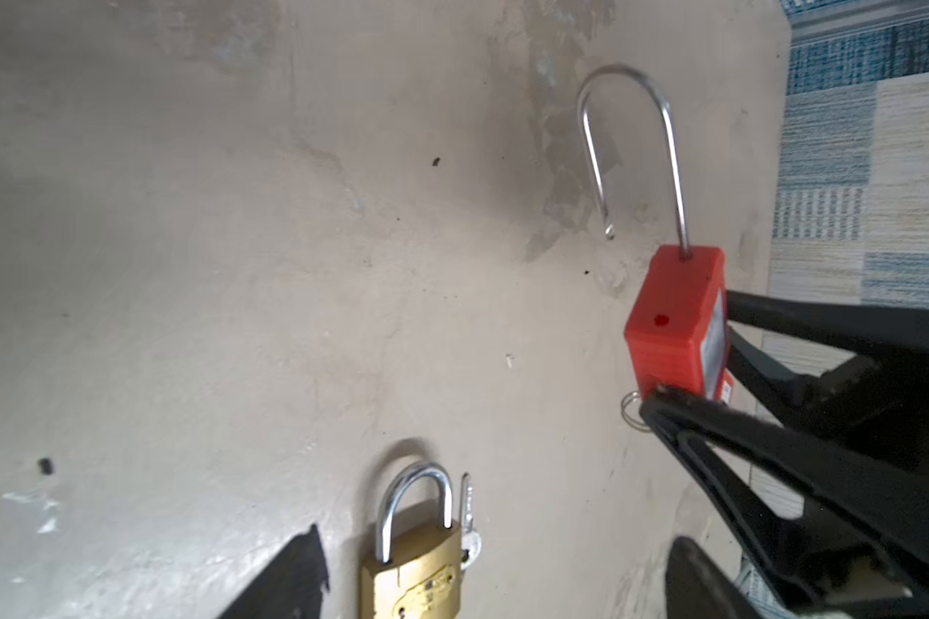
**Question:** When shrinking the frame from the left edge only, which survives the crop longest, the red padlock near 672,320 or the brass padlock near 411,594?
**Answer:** the red padlock

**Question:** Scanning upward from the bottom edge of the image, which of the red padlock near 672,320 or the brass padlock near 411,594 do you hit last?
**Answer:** the red padlock

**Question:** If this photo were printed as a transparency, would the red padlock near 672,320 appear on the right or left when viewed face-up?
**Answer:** right

